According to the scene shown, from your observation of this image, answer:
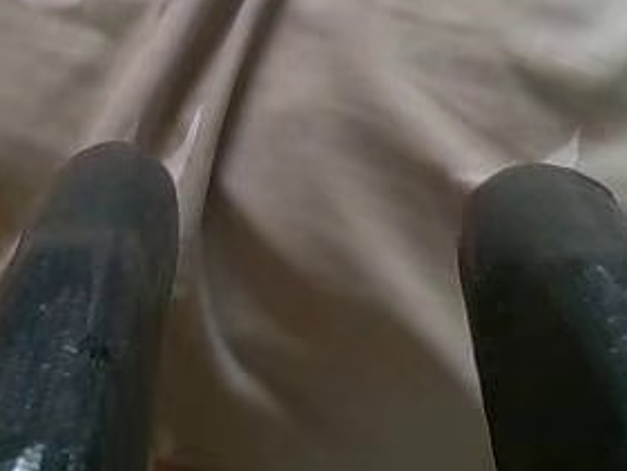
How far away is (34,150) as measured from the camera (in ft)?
0.881

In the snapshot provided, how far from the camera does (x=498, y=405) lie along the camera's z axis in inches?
3.65

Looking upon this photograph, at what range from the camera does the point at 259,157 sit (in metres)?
0.273

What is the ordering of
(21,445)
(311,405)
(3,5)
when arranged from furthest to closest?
(311,405), (3,5), (21,445)

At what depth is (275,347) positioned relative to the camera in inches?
11.59

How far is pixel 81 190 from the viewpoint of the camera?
0.085 meters

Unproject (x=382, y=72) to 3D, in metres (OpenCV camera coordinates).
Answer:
(0.021, -0.051, 0.277)

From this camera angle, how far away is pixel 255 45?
10.79 inches

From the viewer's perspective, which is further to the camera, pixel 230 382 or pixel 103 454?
pixel 230 382

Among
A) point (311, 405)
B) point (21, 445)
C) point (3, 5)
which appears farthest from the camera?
point (311, 405)

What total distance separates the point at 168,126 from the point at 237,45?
0.107 feet

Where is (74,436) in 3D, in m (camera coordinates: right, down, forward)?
(-0.015, 0.013, 0.057)

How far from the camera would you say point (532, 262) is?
0.082m

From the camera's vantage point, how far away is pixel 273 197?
27.4 centimetres

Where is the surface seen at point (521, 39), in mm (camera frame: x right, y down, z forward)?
(66, -63, 286)

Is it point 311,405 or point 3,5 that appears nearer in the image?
point 3,5

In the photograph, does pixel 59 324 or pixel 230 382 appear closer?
pixel 59 324

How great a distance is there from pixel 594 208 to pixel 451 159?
0.192m

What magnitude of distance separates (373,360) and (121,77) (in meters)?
0.121

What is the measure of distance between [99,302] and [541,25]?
249mm

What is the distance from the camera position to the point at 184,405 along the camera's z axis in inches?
11.79

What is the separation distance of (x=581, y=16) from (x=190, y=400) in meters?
0.178

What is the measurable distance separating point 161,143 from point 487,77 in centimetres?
10.4
